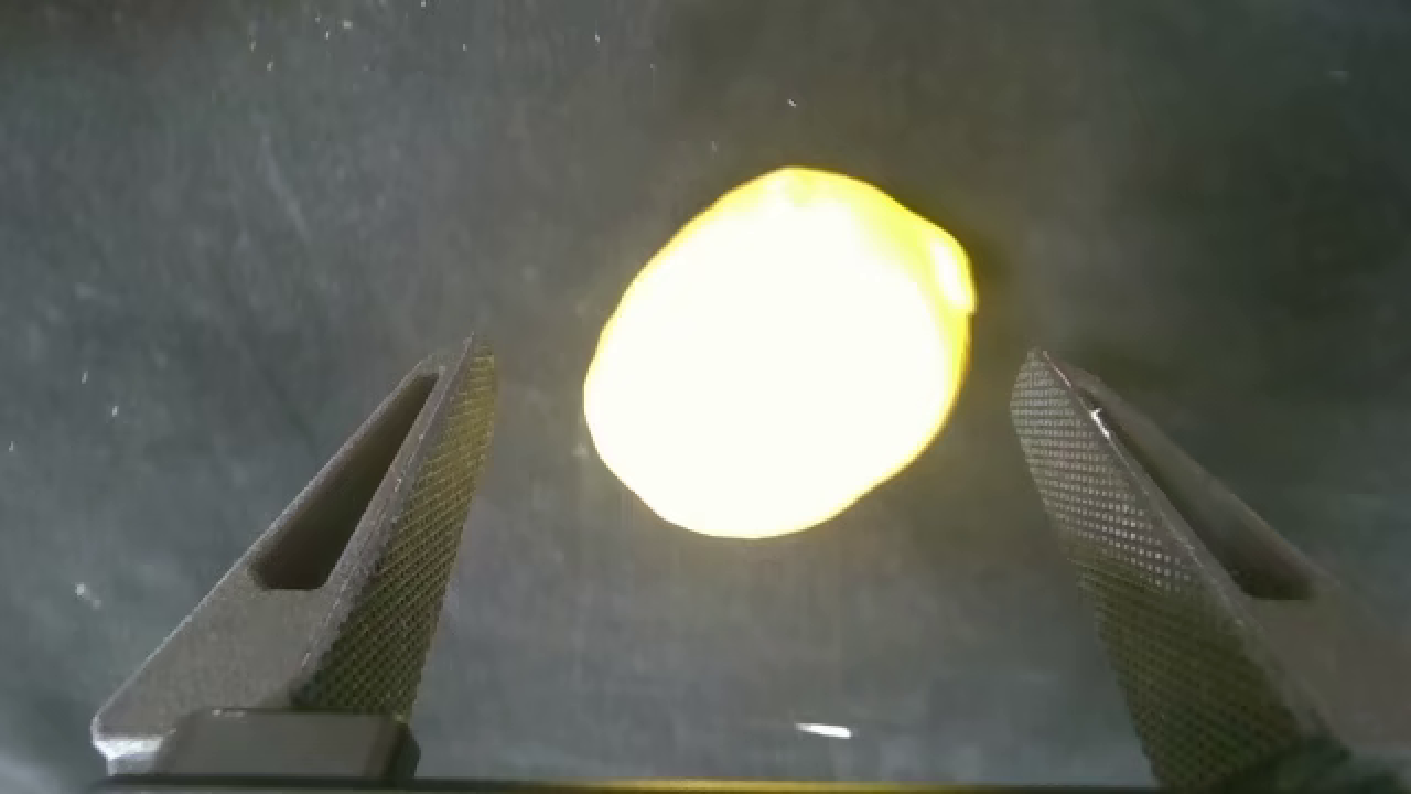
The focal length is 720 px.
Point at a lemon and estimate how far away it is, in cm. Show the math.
Location: (777, 351)
Endpoints: (643, 499), (923, 218)
Size in pixels = √((923 - 643)² + (499 - 218)²) = 397 px
True size ≈ 7.5 cm
Distance = focal length × true size / size in pixels = 720 × 7.5 / 397 = 13.6 cm
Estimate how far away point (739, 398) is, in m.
0.131
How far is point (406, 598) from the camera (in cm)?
9.0
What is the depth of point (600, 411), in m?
0.142
